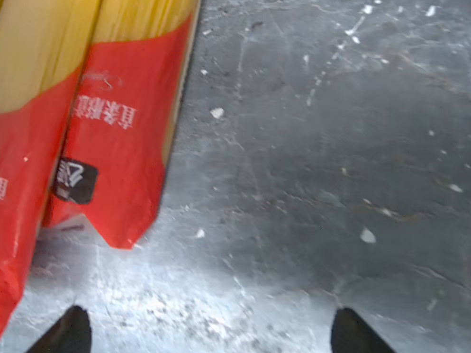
| the barcode bag seen at [106, 191] ahead of fingertips along the gripper's axis | 8.1cm. |
| the barcode bag seen at [106, 191] side relative to gripper (left/right) | Left. |
